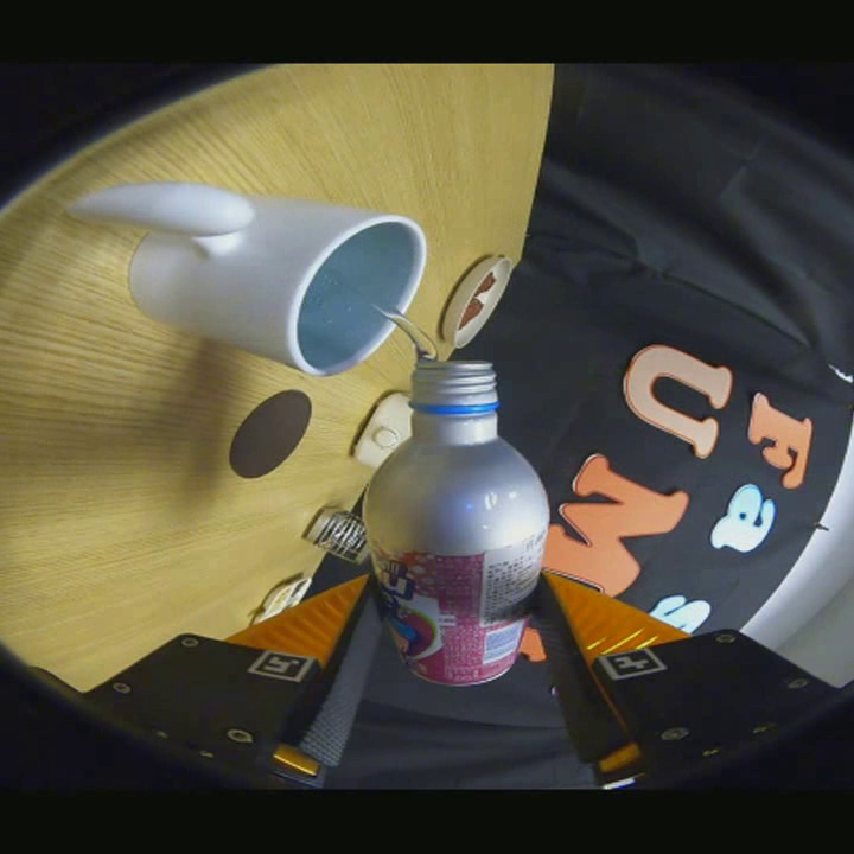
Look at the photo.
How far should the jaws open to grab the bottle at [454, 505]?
5.8 cm

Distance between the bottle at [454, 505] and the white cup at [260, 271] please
9.8 cm

